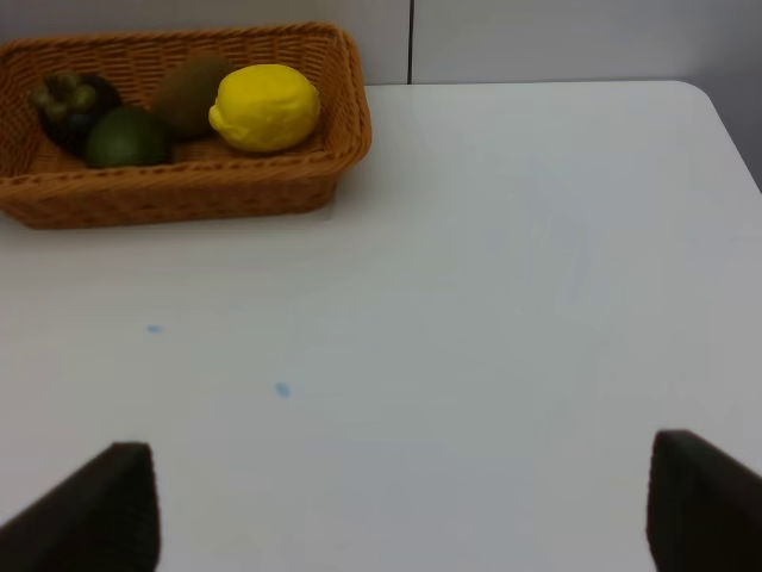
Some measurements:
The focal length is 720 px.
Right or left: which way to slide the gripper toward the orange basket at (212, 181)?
left
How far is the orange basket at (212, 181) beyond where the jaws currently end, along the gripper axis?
Estimated 37.4 cm.
